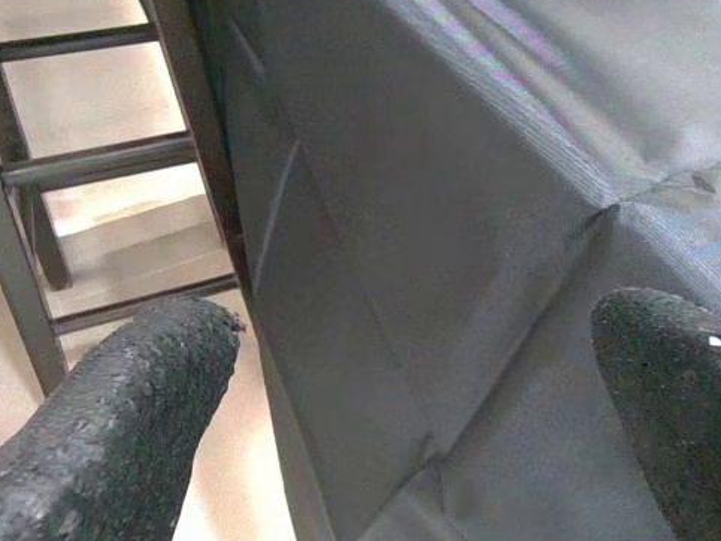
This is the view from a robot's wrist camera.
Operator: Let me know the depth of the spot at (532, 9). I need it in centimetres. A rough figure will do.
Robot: It's roughly 21 centimetres from the lens.
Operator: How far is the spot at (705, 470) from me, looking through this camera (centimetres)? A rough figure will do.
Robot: Around 7 centimetres.
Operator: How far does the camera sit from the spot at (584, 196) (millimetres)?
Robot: About 162 millimetres.
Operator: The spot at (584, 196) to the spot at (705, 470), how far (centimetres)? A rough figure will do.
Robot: My estimate is 10 centimetres.
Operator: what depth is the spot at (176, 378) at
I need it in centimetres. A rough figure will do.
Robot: Close to 8 centimetres.
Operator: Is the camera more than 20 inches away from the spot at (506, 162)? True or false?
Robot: False
